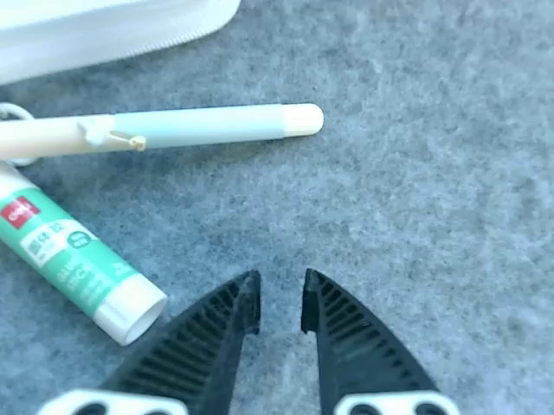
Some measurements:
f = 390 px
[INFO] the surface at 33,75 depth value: 0.144m
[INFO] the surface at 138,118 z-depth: 0.131m
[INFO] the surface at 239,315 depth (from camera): 0.106m
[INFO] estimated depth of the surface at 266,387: 0.136m
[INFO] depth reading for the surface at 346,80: 0.154m
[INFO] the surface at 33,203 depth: 0.130m
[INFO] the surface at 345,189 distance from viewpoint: 0.147m
